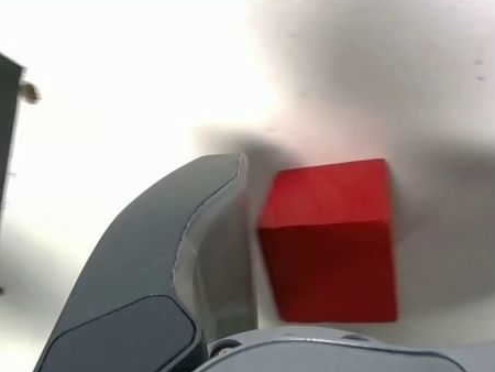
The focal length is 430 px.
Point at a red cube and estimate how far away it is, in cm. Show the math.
Pixel: (325, 227)
Edge pixels: (262, 247), (391, 240)
Apparent size = √((391 − 262)² + (247 − 240)²) = 129 px
Physical size ≈ 3.8 cm
Depth = focal length × physical size ÷ apparent size = 430 × 3.8 ÷ 129 = 12.7 cm
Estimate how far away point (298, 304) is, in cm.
13.8
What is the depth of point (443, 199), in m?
0.154
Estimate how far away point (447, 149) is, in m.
0.145
